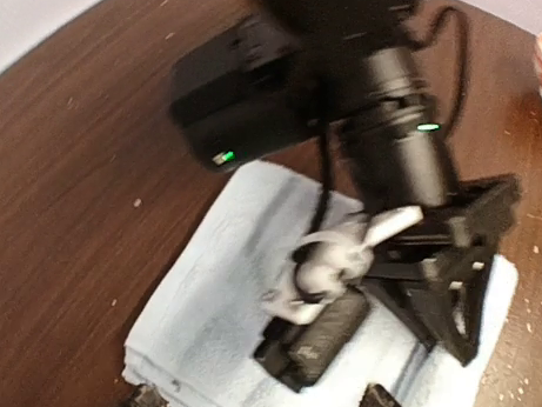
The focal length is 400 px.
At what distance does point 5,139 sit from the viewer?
321 mm

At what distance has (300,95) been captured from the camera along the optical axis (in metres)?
0.187

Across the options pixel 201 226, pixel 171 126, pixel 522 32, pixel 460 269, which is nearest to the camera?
pixel 460 269

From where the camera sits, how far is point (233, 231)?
0.272 metres

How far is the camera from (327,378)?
0.213 meters

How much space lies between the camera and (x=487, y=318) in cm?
21.9

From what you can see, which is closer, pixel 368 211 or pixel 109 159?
pixel 368 211

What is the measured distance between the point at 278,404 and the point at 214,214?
137mm

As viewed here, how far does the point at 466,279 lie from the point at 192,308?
16.4cm

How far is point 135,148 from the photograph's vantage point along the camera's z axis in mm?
315

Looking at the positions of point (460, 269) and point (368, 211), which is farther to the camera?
point (368, 211)

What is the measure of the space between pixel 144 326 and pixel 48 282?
0.271 ft

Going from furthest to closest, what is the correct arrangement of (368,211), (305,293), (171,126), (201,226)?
(171,126) → (201,226) → (368,211) → (305,293)

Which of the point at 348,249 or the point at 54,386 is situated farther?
the point at 54,386

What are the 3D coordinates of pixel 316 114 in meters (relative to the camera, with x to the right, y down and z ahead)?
(0.023, -0.045, 0.197)

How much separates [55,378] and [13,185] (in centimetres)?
17.3

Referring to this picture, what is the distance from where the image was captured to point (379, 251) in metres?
0.188

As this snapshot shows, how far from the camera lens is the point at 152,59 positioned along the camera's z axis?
38.4cm

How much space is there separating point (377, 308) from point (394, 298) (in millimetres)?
39

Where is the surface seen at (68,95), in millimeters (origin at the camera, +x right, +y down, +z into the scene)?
(-203, -109, 353)

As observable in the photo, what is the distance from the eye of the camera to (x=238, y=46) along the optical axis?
181mm

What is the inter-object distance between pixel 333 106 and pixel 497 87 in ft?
1.009

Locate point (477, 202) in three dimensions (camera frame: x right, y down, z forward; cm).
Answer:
(9.2, 0.0, 15.9)
